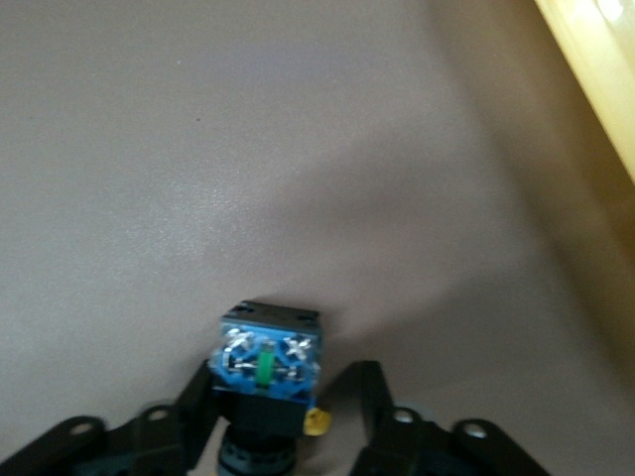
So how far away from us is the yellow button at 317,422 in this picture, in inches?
I'd say 5.5 in.
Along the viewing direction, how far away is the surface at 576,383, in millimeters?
About 151 mm.
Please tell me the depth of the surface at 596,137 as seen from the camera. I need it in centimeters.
I'd estimate 14.0 cm.
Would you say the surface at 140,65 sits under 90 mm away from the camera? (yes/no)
No.
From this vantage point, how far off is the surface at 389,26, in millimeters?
Roughly 145 mm from the viewpoint.
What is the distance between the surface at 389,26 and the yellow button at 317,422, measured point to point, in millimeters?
They're about 151 mm apart.
